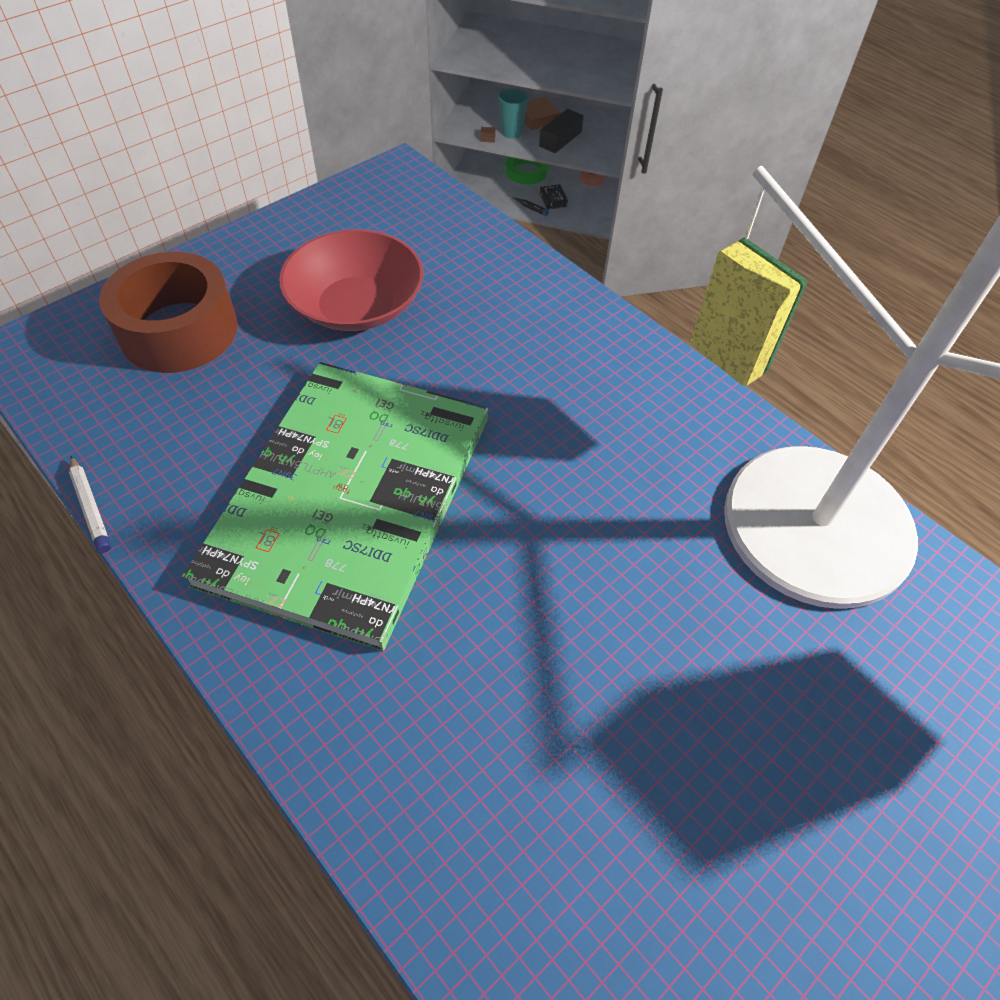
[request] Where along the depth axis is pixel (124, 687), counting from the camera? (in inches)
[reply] Around 50.0 in.
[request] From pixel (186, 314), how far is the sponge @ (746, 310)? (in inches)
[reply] Around 18.0 in.
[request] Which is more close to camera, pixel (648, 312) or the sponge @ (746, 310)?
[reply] The sponge @ (746, 310).
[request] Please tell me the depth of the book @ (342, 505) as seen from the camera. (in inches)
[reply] Around 24.1 in.
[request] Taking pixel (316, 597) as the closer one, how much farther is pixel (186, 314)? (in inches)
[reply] Around 4.5 in.
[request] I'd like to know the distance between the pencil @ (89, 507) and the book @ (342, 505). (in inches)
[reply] Around 7.6 in.
